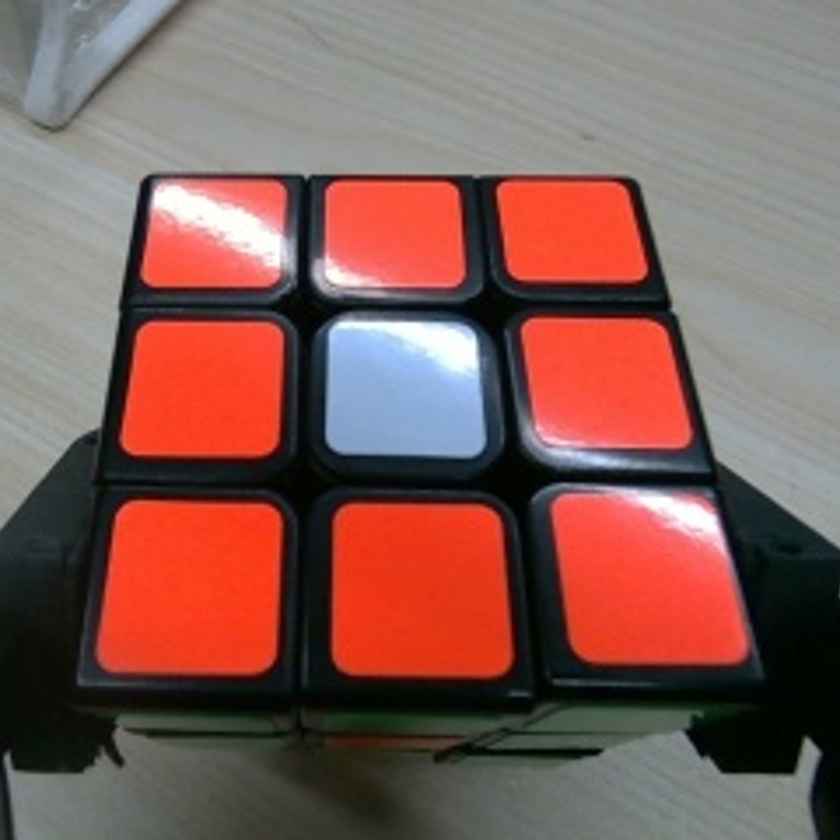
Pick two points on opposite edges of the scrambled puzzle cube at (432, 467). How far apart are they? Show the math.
True size ≈ 5.4 cm
Opposite edges: (99, 467), (712, 467)
Size in the image = 712 − 99 = 613 px
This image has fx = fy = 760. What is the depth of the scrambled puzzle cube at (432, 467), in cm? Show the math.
Depth = focal length × true size / size in the image = 760 × 5.4 / 613 = 6.7 cm
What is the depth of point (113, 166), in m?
0.20
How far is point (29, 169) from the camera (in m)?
0.20
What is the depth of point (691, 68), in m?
0.24
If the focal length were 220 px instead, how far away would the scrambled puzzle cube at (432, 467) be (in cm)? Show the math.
Depth = focal length × true size / size in the image = 220 × 5.4 / 613 = 1.9 cm
